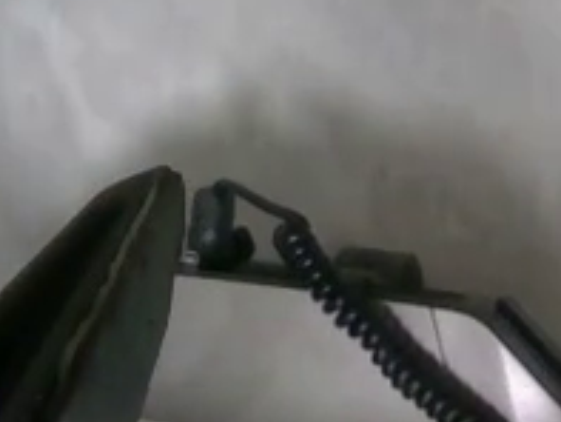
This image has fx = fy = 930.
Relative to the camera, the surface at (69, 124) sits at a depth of 33.4 inches.
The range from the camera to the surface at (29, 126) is 34.1 inches.
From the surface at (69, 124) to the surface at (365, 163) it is 10.5 inches.
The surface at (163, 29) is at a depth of 32.0 inches.
